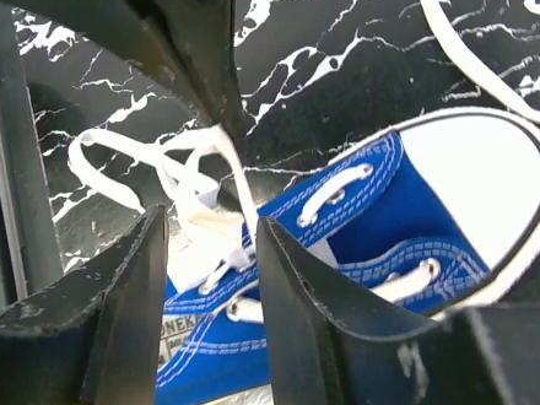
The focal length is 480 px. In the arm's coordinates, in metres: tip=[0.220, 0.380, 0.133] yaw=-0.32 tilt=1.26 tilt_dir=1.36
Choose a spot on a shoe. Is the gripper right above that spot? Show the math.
Shoe: pixel (390, 221)
Going straight down, the gripper lands at: (247, 255)
Gap right in the image ≈ 0.057 m
Gap up in the image ≈ 0.015 m
Image right, in the arm's axes = (cos(yaw), sin(yaw)) = (cos(-0.32), sin(-0.32)) = (0.949, -0.315)
Image up, in the arm's axes = (-sin(yaw), cos(yaw)) = (0.315, 0.949)
Move = gap right × image right + gap up × image up = 0.057 × (0.949, -0.315) + 0.015 × (0.315, 0.949) = (0.059, -0.004) m
Target = tip + move = (0.220, 0.380) + (0.059, -0.004) = (0.279, 0.376) m
Distance to move = √(0.059² + (-0.004)²) = 0.059 m
Lined up (within 0.02 m)? 0.059 ≥ 0.02, so no
